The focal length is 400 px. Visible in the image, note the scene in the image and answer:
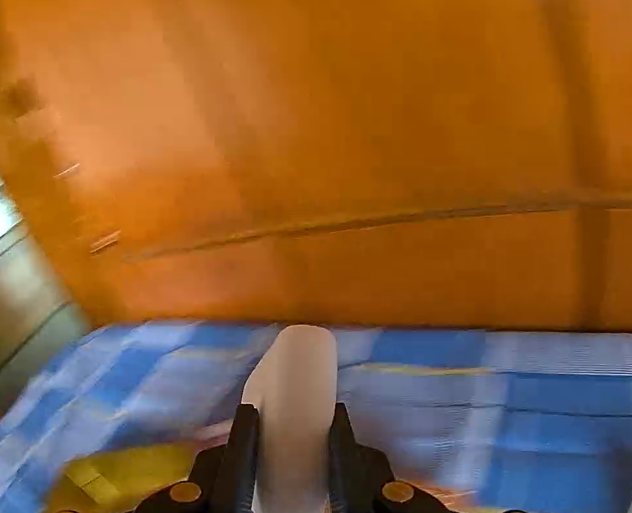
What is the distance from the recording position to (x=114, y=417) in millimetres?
551

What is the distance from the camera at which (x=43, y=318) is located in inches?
119.12

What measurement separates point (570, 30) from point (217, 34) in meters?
0.364

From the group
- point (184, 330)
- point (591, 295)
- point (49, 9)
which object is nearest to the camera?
point (591, 295)

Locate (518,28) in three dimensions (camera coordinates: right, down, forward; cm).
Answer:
(18.0, -20.8, 28.1)

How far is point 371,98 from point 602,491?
423mm

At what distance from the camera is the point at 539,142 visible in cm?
33.1

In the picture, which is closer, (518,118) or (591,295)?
(518,118)

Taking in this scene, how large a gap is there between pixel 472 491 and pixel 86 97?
2.398ft

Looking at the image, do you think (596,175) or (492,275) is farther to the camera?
(492,275)

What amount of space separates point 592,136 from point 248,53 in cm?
36.3

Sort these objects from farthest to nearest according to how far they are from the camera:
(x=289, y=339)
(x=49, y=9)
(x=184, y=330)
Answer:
1. (x=184, y=330)
2. (x=49, y=9)
3. (x=289, y=339)

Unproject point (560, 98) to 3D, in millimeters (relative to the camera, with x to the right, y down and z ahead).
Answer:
(224, -152, 298)

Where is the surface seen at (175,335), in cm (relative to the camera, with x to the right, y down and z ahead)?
(-26.1, 14.4, 69.9)

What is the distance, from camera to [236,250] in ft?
1.928

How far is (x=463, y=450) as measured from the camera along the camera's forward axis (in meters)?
0.320

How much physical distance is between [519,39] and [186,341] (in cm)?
65.9

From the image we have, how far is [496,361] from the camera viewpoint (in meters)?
0.398

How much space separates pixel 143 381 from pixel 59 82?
547mm

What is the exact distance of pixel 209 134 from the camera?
488mm

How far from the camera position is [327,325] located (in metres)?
0.581

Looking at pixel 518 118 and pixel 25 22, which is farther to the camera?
pixel 25 22

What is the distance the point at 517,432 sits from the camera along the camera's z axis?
314mm
